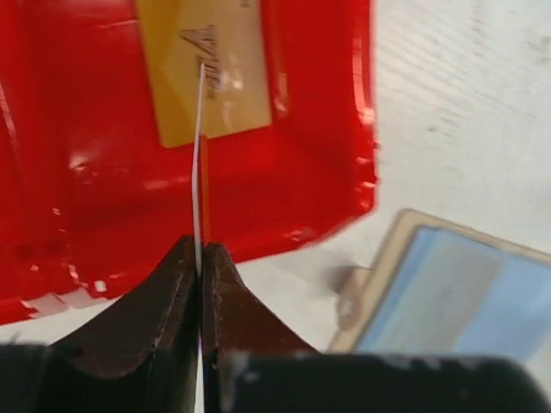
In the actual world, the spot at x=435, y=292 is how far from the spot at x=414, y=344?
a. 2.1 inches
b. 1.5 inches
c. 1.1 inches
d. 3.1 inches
b
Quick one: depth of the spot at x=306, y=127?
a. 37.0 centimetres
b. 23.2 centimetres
b
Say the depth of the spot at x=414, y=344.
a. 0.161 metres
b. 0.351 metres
b
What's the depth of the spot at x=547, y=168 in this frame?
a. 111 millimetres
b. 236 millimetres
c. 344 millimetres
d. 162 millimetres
c
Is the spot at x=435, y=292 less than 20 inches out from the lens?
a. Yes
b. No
a
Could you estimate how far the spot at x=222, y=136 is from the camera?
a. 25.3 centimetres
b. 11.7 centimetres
a
